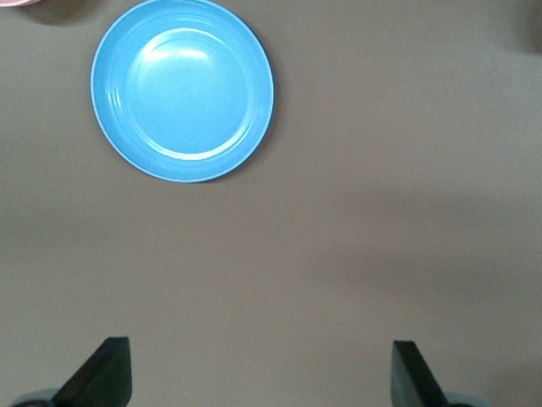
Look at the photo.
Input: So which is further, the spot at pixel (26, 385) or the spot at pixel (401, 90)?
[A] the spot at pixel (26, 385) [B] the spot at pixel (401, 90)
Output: A
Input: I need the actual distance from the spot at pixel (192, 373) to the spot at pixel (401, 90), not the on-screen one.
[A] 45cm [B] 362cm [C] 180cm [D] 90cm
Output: A
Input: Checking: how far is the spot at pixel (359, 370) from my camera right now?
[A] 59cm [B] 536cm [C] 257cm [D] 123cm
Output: A
